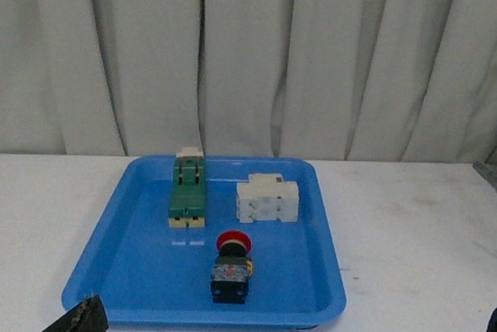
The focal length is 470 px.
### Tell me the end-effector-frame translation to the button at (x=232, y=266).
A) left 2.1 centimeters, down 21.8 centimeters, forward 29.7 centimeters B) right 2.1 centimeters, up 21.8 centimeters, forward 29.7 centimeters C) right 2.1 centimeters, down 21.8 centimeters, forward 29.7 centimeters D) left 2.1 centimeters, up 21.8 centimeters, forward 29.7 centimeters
A

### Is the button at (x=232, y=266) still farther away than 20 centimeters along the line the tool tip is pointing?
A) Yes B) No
A

